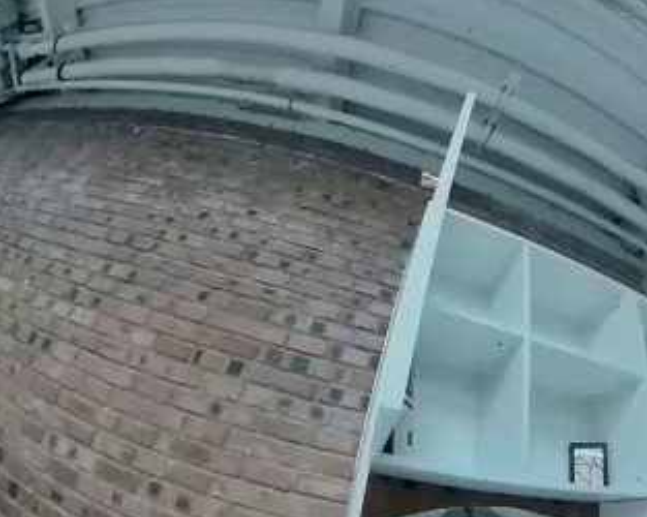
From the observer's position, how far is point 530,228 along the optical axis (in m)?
1.259

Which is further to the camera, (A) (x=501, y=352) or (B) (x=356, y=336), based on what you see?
(B) (x=356, y=336)

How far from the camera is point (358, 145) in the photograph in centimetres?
153.9

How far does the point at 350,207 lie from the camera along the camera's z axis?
1232 mm

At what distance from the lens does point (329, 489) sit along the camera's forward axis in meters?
0.611

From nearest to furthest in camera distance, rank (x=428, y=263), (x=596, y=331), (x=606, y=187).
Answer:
(x=428, y=263), (x=596, y=331), (x=606, y=187)

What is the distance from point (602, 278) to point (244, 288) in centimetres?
107.0

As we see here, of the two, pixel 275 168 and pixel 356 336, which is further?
pixel 275 168

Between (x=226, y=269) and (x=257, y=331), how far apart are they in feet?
0.791

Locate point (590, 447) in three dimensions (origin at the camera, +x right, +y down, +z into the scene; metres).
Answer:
(0.679, 0.482, 0.508)

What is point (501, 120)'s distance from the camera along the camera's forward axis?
117.6 cm

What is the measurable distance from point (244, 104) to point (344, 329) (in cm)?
129.5

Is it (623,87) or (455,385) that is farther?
(623,87)

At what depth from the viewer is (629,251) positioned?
1238mm

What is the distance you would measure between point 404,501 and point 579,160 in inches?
59.85

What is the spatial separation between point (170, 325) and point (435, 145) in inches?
46.39

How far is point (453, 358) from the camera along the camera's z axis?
695mm

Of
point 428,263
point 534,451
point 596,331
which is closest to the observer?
point 428,263

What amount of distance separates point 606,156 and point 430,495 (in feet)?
4.643

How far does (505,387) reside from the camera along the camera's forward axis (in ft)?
1.796

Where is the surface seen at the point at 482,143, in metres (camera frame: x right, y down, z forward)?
(0.590, -0.498, 1.176)

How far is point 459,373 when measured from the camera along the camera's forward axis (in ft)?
2.344

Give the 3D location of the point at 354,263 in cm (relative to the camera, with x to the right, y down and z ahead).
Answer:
(9.8, 1.5, 105.3)
